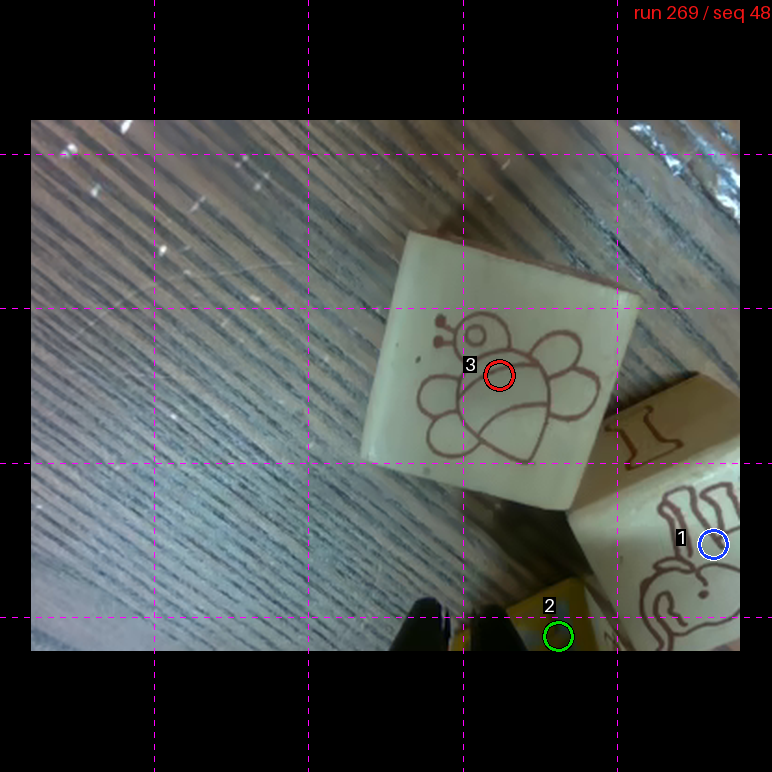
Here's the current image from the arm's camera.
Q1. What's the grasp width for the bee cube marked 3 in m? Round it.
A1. 0.03 m

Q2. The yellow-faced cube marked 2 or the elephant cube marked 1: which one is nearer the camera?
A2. The elephant cube

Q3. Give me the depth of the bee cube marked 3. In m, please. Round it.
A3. 0.08 m

